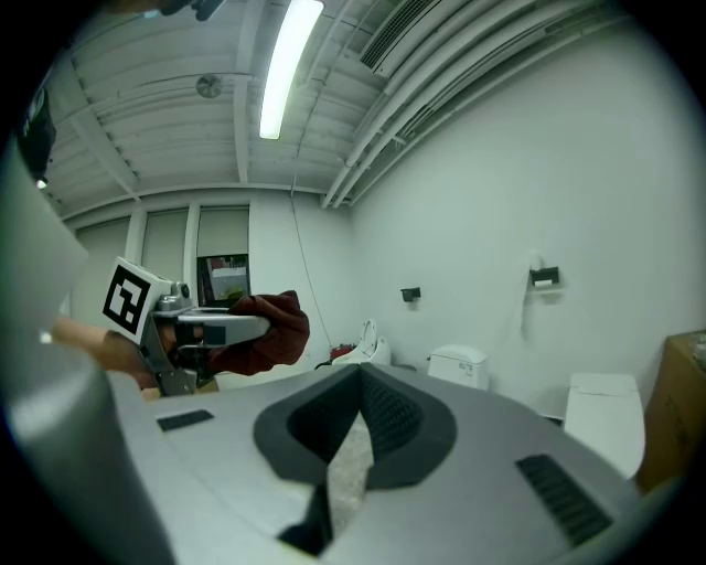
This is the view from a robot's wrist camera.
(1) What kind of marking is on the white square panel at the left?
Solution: It has a black-and-white blocky square marker, like a simple printed code.
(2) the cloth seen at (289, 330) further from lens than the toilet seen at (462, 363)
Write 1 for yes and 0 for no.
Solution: 0
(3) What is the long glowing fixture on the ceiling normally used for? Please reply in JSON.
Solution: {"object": "ceiling light", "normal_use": "lighting up the room"}
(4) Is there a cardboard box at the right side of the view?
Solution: Yes, a brown cardboard box is at the right side.
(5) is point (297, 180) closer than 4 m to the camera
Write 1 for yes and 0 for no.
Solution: 1
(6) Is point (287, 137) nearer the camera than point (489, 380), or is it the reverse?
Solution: Pretty sure it's point (489, 380).
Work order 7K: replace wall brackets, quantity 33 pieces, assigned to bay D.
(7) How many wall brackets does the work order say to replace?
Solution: 33 pieces
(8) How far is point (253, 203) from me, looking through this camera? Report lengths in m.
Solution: Looks like 2.04 m.
